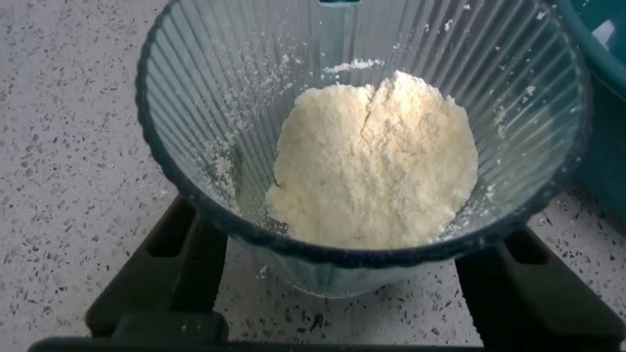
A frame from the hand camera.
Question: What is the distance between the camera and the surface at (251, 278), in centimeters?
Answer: About 15.7 cm from the camera.

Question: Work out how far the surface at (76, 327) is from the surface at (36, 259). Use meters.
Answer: Looks like 0.043 m.

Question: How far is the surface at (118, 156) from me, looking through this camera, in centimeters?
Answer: Somewhere near 18.1 cm.

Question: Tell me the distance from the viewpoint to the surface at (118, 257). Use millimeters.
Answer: I'd estimate 161 mm.

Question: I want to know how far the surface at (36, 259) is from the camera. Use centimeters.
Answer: 16.0 cm or so.

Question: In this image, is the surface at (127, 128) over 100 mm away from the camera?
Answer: yes

